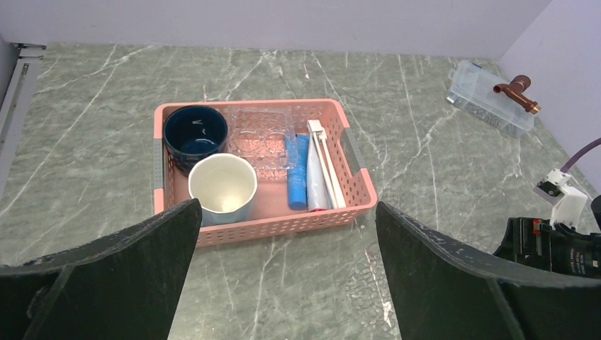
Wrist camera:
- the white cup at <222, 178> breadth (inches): 3.3
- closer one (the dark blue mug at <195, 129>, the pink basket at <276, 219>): pink basket
